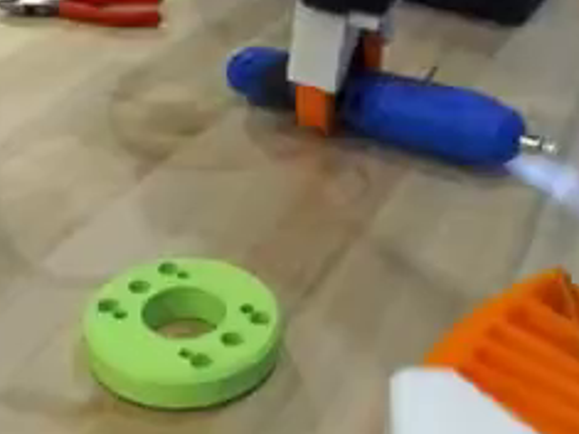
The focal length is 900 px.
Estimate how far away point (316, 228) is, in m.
0.51
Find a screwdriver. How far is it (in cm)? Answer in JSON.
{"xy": [444, 122], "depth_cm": 57.1}
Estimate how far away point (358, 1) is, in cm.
52.7
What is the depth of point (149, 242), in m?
0.49
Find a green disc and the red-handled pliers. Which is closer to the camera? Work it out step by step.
Green disc: pixel (183, 324), depth ≈ 42.6 cm
Red-handled pliers: pixel (121, 8), depth ≈ 73.6 cm
Comparison: 42.6 < 73.6
Closer: green disc
